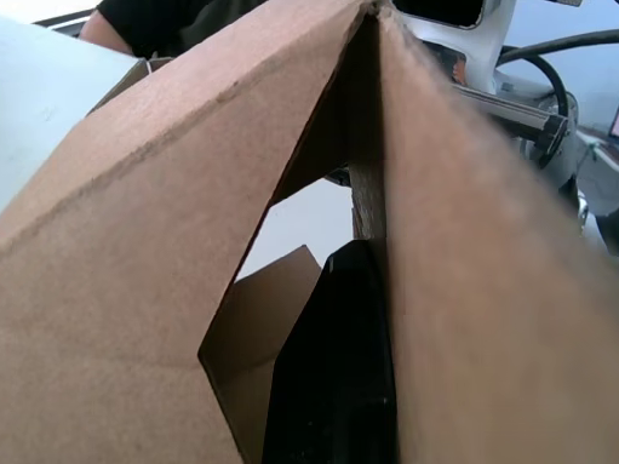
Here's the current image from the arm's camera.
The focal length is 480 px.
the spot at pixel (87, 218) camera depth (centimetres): 5.6
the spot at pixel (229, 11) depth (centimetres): 83.0
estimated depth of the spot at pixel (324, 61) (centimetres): 5.6
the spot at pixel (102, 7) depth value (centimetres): 85.4
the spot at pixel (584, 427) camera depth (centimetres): 4.0
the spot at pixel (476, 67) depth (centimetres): 18.4
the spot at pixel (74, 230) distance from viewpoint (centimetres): 5.7
